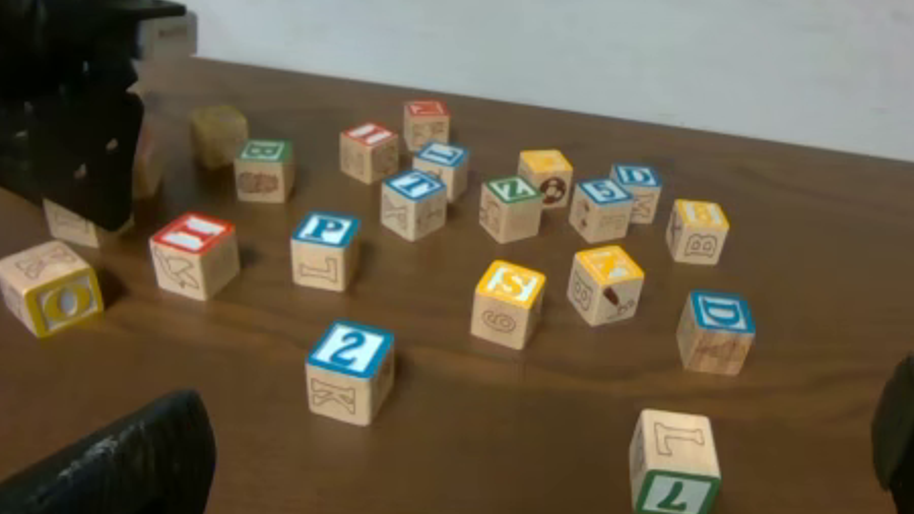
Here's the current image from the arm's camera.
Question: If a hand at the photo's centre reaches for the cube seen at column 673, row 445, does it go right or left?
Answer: right

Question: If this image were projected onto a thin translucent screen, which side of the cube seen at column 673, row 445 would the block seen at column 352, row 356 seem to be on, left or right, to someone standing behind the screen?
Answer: right

